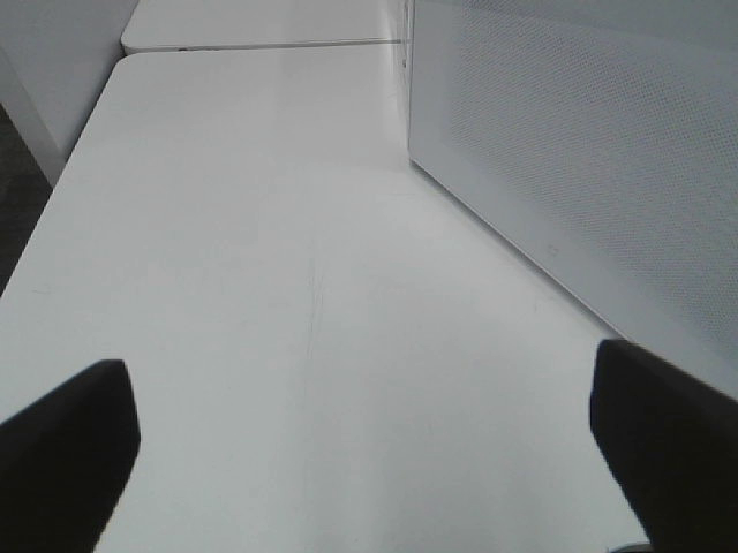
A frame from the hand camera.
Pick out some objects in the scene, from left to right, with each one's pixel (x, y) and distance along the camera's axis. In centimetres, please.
gray partition panel: [57, 57]; 56.4 cm
gray partition panel: [599, 138]; 34.6 cm

